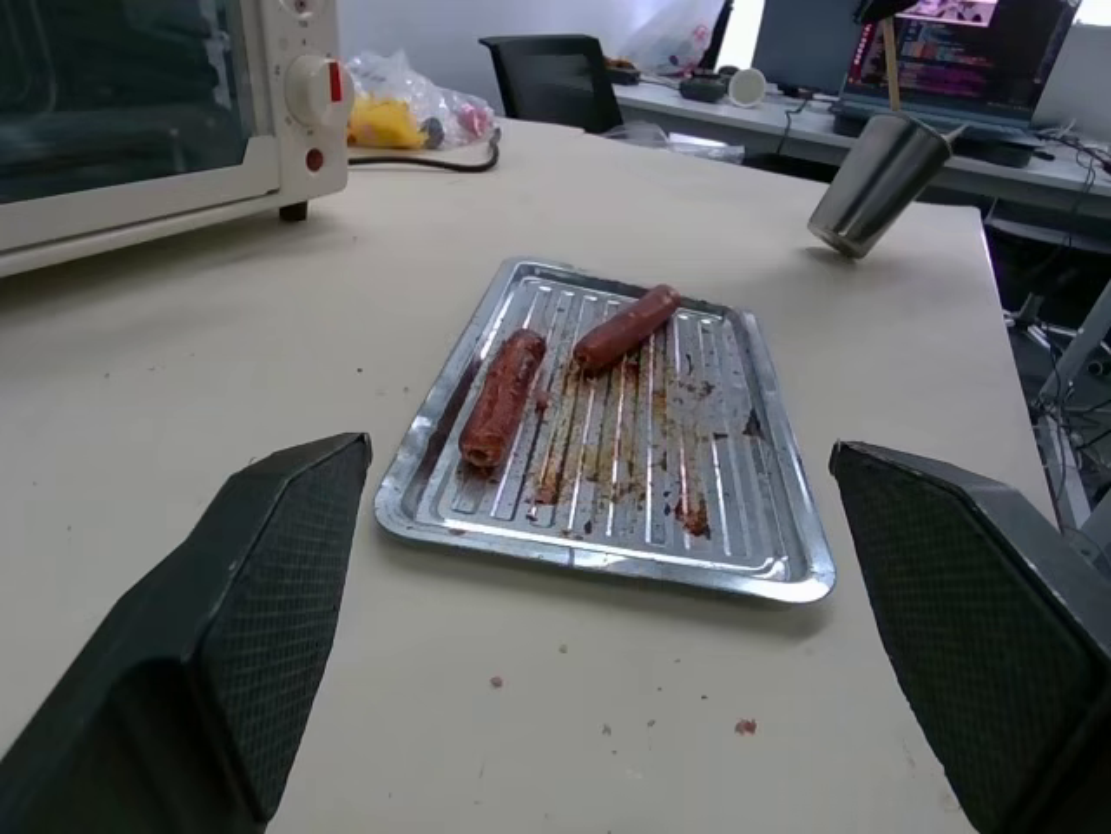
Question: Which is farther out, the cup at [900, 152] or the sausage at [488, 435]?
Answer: cup

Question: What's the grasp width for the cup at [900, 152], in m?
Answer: 0.055

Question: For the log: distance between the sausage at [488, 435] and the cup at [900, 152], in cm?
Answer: 39.8

